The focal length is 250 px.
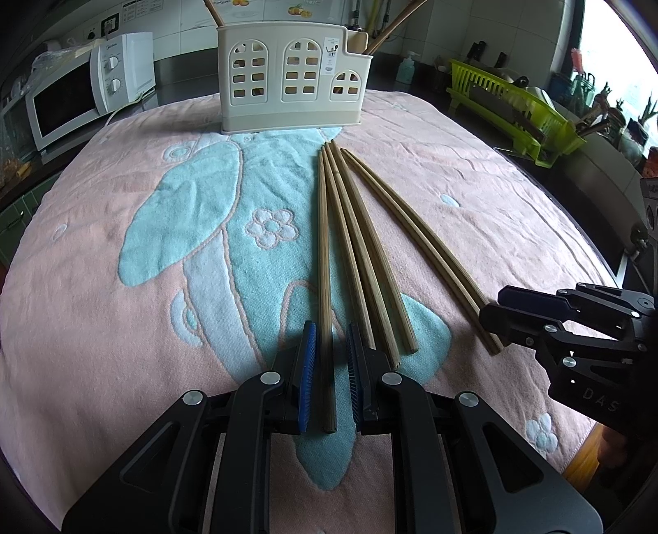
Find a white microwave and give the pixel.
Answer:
[82,103]

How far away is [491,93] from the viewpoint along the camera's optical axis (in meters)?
0.495

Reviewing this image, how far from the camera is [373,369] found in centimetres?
8.6

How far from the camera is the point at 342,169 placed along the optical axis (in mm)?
224

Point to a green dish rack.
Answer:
(514,107)

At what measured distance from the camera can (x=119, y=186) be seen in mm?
185

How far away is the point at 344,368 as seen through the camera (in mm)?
120

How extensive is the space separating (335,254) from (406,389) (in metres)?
0.106

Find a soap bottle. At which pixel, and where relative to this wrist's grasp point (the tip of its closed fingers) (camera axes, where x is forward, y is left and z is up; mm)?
(405, 68), offset (663, -312, 864)

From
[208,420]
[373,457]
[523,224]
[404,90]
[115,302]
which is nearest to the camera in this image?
[208,420]

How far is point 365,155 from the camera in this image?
25.7 centimetres

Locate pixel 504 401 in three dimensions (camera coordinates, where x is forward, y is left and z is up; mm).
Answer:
(109, -104, -82)

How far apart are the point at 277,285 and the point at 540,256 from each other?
252mm

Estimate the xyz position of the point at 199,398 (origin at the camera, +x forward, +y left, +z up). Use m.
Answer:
(0.066, 0.043, -0.043)

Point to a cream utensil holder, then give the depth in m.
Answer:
(292, 78), 0.235 m

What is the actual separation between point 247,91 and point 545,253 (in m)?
0.378

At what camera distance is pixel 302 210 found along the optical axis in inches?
7.39

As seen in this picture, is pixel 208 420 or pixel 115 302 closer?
pixel 208 420

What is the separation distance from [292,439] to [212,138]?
1.018ft

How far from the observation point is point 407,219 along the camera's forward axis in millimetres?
188

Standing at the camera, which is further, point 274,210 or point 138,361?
point 274,210
